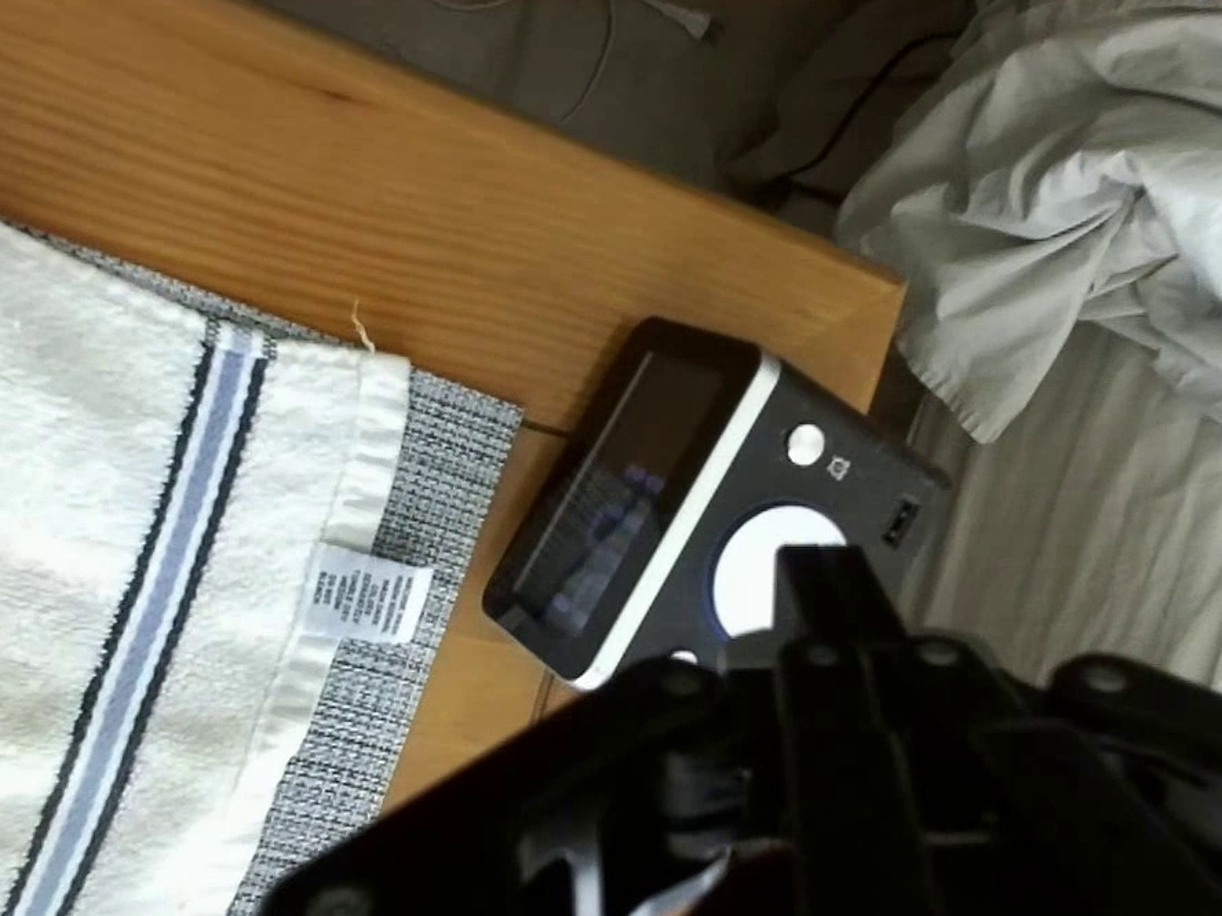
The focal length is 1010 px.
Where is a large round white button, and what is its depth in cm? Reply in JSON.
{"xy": [751, 598], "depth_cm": 24.8}
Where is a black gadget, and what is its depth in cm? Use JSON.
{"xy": [721, 467], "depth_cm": 24.1}
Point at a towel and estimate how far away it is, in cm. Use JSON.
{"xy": [70, 467], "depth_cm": 24.7}
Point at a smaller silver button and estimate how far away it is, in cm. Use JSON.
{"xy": [806, 442], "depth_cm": 24.8}
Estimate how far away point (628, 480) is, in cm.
26.0
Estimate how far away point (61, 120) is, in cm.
24.1
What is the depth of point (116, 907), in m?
0.270
